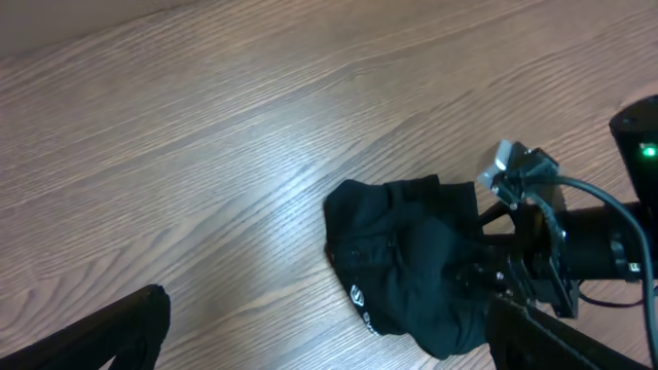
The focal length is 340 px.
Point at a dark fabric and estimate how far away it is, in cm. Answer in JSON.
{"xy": [401, 222], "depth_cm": 37.0}
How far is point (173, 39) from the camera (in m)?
0.42
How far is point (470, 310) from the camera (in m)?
0.34
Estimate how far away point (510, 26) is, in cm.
52.6
